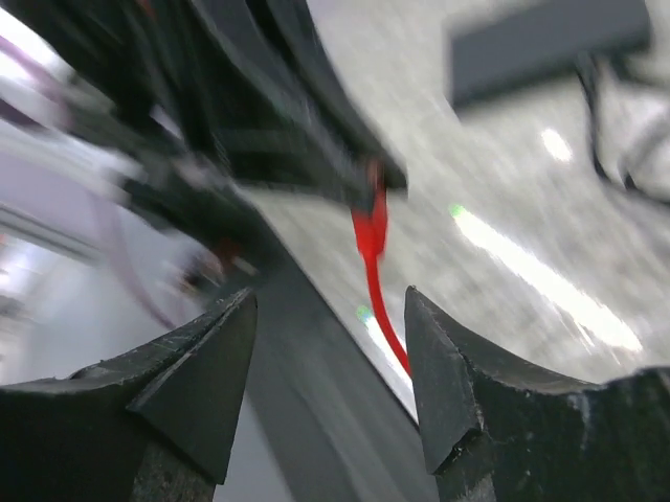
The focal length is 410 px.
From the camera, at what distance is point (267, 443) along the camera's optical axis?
1.181ft

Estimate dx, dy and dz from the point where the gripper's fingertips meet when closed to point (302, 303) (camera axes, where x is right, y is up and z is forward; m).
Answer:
(-0.035, -0.036, 0.257)

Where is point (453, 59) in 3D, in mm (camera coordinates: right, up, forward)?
(109, 186, 401)

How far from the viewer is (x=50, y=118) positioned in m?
0.269

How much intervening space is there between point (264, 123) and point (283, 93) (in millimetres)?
20

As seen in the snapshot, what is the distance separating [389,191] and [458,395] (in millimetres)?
91

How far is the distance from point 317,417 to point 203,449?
0.877 ft

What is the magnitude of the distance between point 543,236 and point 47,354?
2.463 ft

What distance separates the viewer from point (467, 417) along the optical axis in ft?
0.234

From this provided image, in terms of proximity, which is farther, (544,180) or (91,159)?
(91,159)

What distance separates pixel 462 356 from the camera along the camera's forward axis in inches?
3.37

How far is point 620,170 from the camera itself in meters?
0.296

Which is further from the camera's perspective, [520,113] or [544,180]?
[520,113]

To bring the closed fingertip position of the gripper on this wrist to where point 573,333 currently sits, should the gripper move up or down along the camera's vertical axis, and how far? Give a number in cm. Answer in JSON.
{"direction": "down", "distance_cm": 3.7}

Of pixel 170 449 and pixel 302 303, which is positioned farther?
pixel 302 303

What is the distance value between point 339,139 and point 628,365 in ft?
0.744

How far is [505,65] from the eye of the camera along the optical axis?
36.4 cm

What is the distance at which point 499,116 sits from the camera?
374 mm

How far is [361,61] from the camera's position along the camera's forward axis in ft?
1.729

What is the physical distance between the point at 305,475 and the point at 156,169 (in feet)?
0.999

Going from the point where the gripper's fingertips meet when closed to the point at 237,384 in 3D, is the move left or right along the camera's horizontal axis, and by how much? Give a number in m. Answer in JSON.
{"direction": "left", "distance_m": 0.026}

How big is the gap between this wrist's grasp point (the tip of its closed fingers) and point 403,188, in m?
0.050

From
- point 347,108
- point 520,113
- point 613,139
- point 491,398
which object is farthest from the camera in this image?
point 520,113

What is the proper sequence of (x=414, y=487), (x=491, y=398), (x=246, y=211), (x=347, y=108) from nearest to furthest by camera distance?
(x=491, y=398) < (x=347, y=108) < (x=414, y=487) < (x=246, y=211)

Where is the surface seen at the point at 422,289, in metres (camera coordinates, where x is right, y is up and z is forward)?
(0.066, -0.034, 0.344)

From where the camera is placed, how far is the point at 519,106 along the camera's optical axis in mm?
367

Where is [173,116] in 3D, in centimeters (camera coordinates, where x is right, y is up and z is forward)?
(-7.4, 5.7, 17.8)
